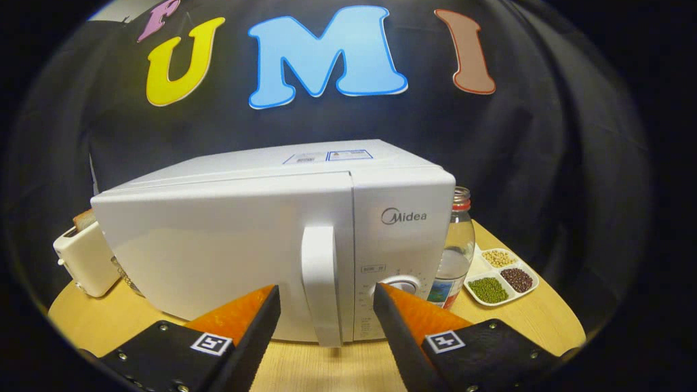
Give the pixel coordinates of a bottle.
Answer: (455, 245)
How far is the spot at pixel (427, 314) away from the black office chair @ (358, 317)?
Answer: black office chair not found
